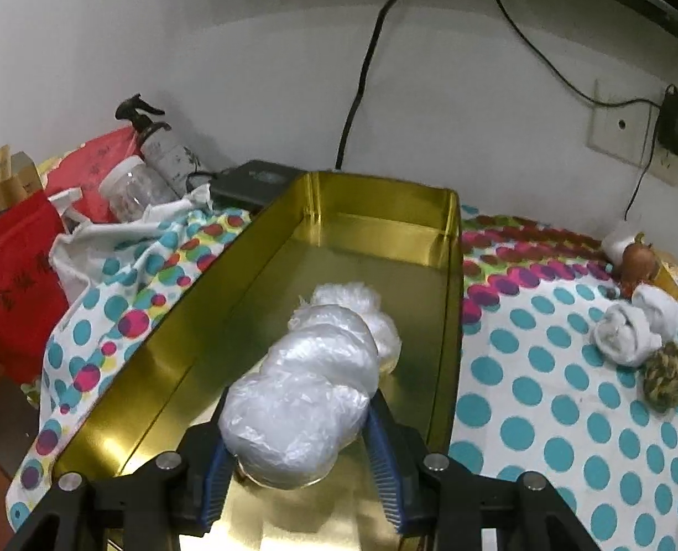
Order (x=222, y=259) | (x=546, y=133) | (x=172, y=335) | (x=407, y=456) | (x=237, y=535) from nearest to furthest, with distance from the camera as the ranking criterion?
(x=407, y=456) < (x=237, y=535) < (x=172, y=335) < (x=222, y=259) < (x=546, y=133)

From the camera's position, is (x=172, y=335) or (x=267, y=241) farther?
(x=267, y=241)

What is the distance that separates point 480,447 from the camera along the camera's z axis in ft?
0.547

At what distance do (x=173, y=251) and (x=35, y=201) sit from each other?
18.4 centimetres

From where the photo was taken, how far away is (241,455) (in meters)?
0.085

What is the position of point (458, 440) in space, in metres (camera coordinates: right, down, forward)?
(0.072, 0.093, 0.171)

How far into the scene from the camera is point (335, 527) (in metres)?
0.133

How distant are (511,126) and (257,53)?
31.9cm

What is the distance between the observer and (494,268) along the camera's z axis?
30.2 cm

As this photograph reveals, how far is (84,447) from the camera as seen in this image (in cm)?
11.2

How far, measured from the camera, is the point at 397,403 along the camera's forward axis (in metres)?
0.190

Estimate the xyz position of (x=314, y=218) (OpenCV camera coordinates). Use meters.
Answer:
(-0.025, -0.060, 0.354)

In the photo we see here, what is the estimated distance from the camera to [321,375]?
10.3 centimetres

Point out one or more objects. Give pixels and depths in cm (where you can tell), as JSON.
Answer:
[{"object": "gold tin box", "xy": [363, 205], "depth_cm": 34.6}, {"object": "red bag", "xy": [3, 283]}]

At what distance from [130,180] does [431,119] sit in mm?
362

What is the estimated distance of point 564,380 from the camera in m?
0.200

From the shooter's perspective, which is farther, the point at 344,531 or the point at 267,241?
the point at 267,241

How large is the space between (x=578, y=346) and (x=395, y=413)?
17.2cm
